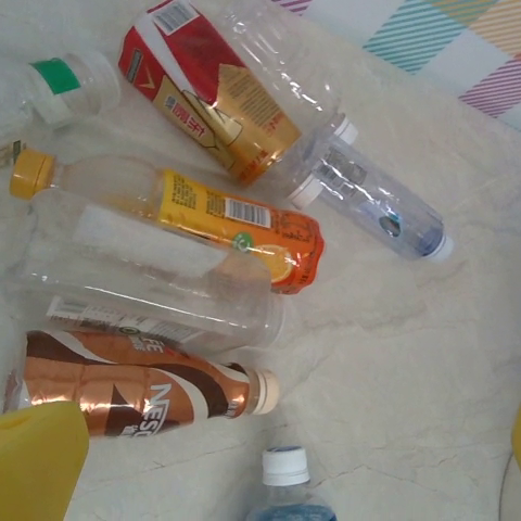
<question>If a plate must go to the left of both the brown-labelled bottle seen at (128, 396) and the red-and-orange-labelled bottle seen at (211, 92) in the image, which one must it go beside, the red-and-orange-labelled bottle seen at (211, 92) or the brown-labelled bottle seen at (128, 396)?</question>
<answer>The brown-labelled bottle</answer>
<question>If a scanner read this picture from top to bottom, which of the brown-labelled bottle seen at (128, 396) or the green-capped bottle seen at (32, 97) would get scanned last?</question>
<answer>The brown-labelled bottle</answer>
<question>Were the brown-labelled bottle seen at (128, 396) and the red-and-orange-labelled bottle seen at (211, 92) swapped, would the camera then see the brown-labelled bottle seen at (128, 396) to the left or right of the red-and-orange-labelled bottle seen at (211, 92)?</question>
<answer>Right</answer>
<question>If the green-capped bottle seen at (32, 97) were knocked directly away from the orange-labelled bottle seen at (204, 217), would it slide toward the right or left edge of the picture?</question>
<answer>Left</answer>
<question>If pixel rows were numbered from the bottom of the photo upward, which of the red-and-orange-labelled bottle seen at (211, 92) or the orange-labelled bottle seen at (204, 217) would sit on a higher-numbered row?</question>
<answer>The red-and-orange-labelled bottle</answer>
